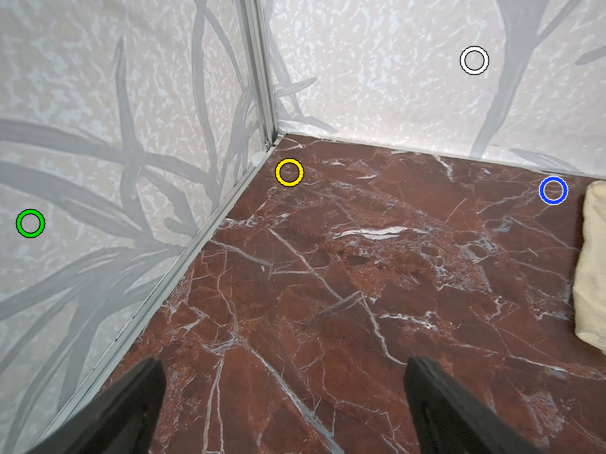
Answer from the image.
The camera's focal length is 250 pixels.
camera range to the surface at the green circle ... 218 mm.
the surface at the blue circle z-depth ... 380 mm.
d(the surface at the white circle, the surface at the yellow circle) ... 302 mm.
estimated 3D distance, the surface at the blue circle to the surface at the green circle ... 623 mm.
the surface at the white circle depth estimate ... 377 mm.
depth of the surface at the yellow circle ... 443 mm.
